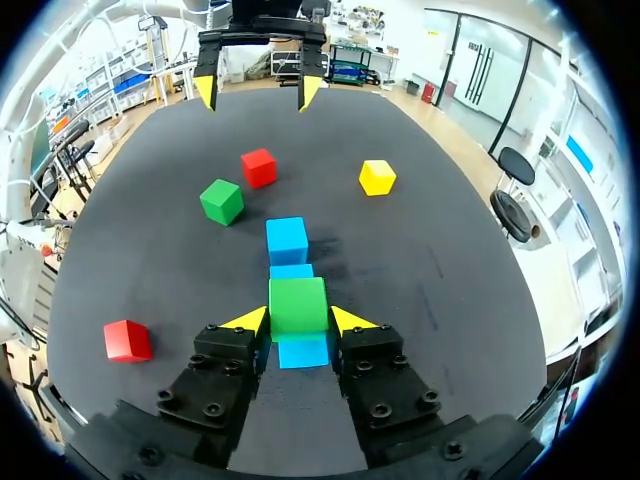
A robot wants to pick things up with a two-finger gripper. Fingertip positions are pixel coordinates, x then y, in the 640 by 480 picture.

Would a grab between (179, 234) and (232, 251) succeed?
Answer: No

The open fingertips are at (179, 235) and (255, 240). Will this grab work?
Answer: No

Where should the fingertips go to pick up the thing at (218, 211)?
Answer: [[191, 204], [262, 208]]

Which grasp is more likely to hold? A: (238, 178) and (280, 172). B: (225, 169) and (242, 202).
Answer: A

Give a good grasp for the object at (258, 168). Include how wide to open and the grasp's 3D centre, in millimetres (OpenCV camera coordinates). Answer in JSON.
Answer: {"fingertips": [[238, 181], [278, 166]], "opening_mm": 53, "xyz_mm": [-56, -69, 237]}

